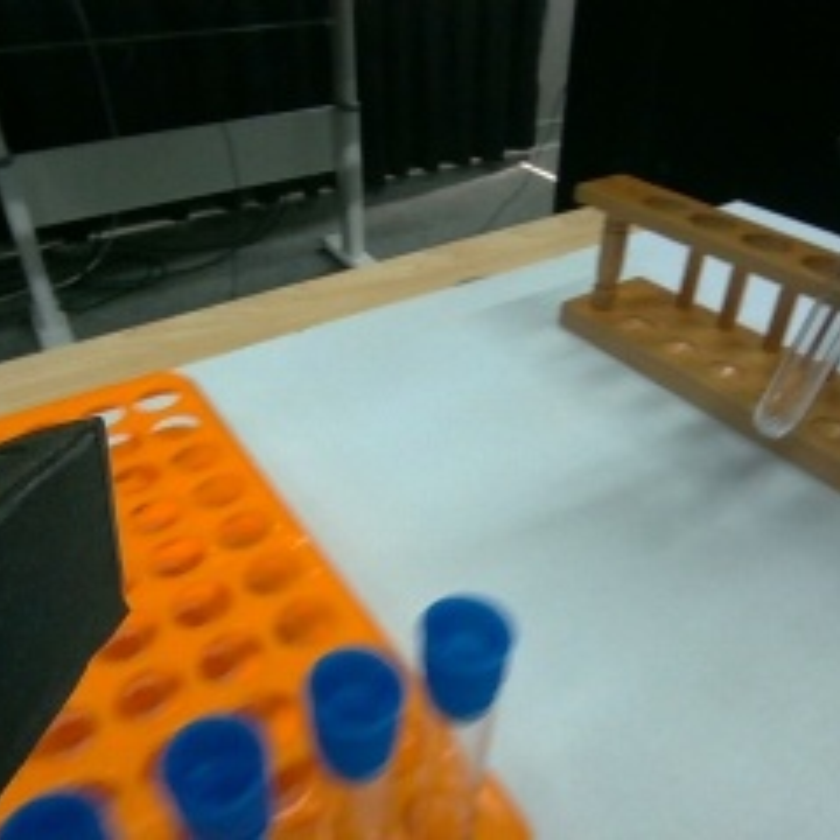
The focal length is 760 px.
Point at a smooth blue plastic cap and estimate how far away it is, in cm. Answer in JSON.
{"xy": [215, 761], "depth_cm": 11.2}
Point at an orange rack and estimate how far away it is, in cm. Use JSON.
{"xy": [246, 607], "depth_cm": 22.1}
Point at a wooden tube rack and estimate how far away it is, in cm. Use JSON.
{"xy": [684, 341], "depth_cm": 41.4}
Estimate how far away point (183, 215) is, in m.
2.20
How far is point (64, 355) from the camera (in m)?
0.47
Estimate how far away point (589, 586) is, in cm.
29.1
